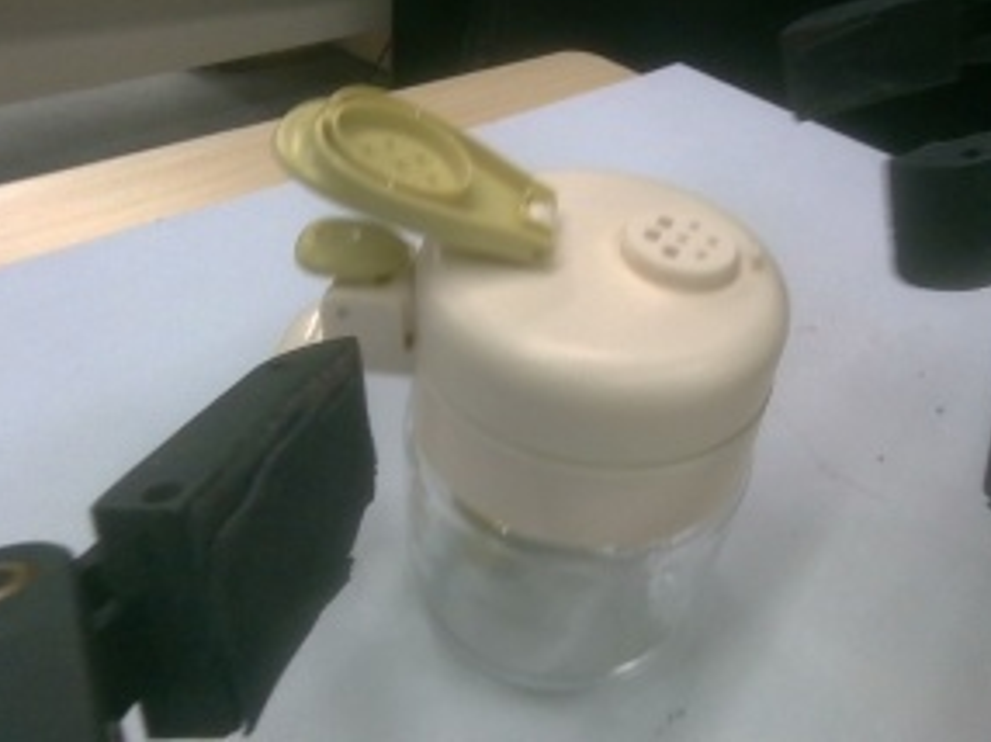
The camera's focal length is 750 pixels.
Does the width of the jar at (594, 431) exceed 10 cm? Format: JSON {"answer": false}
